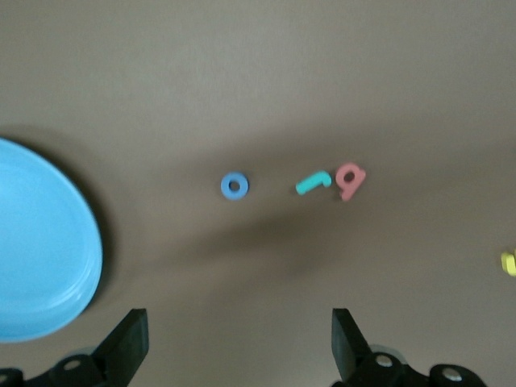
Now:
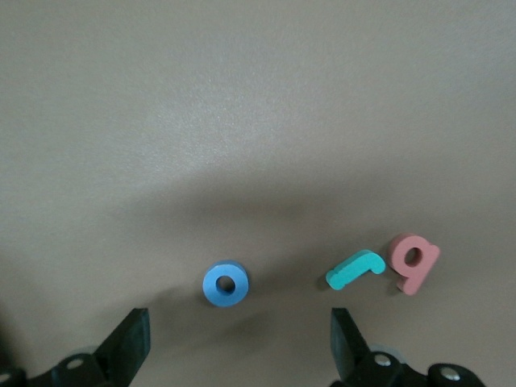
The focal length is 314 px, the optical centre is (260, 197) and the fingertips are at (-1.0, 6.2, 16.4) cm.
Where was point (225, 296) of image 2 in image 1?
[234, 193]
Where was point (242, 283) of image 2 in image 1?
[244, 186]
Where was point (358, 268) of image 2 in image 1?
[315, 182]
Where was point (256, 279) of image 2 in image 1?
[253, 184]
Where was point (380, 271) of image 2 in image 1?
[328, 185]
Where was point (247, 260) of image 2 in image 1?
[247, 172]
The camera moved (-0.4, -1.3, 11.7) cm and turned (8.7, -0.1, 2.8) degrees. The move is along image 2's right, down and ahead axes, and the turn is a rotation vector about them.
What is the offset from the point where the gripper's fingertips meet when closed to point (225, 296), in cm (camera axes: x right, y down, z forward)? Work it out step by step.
Same point in image 1: (234, 193)
Lens distortion: small
Corrected for the turn = (234, 193) rotated by (-8.7, 0.1, -2.8) degrees = (235, 242)
Parallax in y = 242 - 296 = -54 px
Pixels from centre = 242 - 197 = 45 px
Depth = (focal length * move down - pixels from centre * move ahead) / parallax = (314 * (-1.3) - 45 * 11.7) / (-54) = (-408.2 - 526.5) / (-54) = -934.7 / (-54) = 17.3 cm
Right of the camera = (x - centre x) * depth / focal length = (225 - 260) * 17.3 / 314 = -1.9 cm
Down from the camera = (y - centre y) * depth / focal length = (296 - 197) * 17.3 / 314 = 5.5 cm
Offset = (right, down, depth) - fingertips = (-1.9, 5.5, 17.3) - (-1.0, 6.2, 16.4) = (-0.9, -0.7, 0.9) cm
Between the fingers? maybe
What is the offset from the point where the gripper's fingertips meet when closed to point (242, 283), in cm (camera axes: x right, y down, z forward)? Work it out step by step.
Same point in image 1: (244, 186)
Lens distortion: small
Corrected for the turn = (244, 186) rotated by (-8.7, 0.1, -2.8) degrees = (245, 235)
Parallax in y = 235 - 283 = -48 px
Pixels from centre = 235 - 197 = 38 px
Depth = (focal length * move down - pixels from centre * move ahead) / parallax = (314 * (-1.3) - 38 * 11.7) / (-48) = (-408.2 - 444.6) / (-48) = -852.8 / (-48) = 17.8 cm
Right of the camera = (x - centre x) * depth / focal length = (242 - 260) * 17.8 / 314 = -1.0 cm
Down from the camera = (y - centre y) * depth / focal length = (283 - 197) * 17.8 / 314 = 4.9 cm
Offset = (right, down, depth) - fingertips = (-1.0, 4.9, 17.8) - (-1.0, 6.2, 16.4) = (0.0, -1.3, 1.4) cm
Between the fingers? maybe
